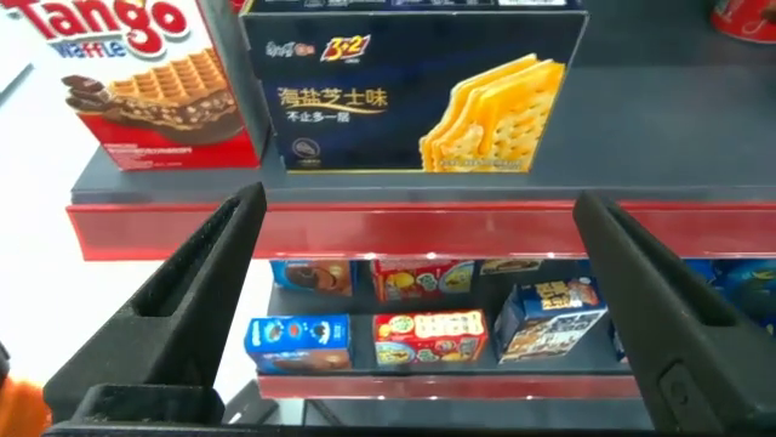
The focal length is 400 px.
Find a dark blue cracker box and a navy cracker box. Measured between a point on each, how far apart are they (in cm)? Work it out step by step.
Dark blue cracker box: at (295, 344), depth ≈ 44.5 cm
Navy cracker box: at (410, 84), depth ≈ 16.6 cm
Offset across the image ≈ 22.2 cm
Depth offset = 44.5 − 16.6 = 27.9 cm
Straight-line distance = √(offset across the image² + depth offset²) = √(22.2² + 27.9²) = 35.7 cm
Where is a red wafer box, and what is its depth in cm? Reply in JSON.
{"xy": [171, 109], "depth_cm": 18.8}
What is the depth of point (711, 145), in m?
0.231
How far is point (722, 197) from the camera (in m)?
0.206
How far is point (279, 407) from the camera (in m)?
0.876
